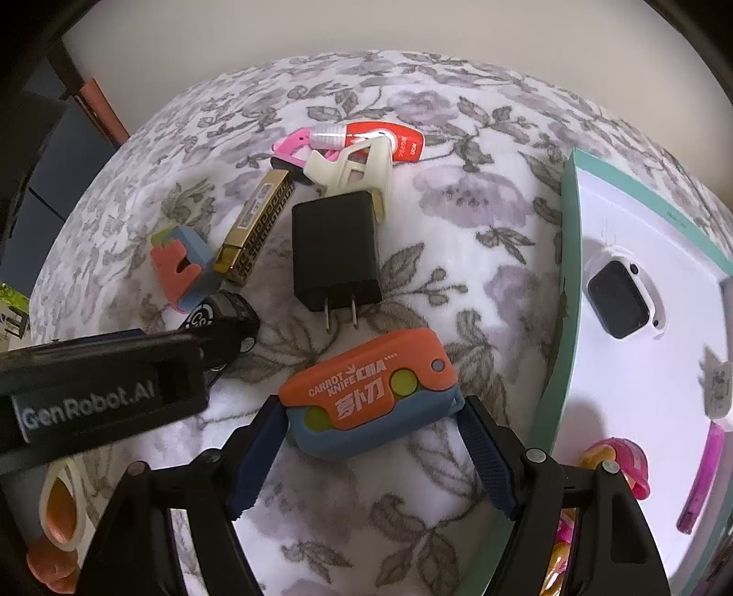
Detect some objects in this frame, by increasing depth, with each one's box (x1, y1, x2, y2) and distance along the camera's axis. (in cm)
- orange blue plastic toy: [279, 329, 464, 460], 10.3 cm
- black power adapter: [292, 191, 382, 331], 12.2 cm
- gold lighter: [213, 169, 295, 285], 14.3 cm
- beige plastic clip: [303, 136, 392, 223], 14.7 cm
- orange blue plastic toy: [151, 226, 223, 313], 15.0 cm
- red glue bottle: [310, 121, 424, 162], 15.9 cm
- pink plastic clip: [272, 127, 340, 168], 18.5 cm

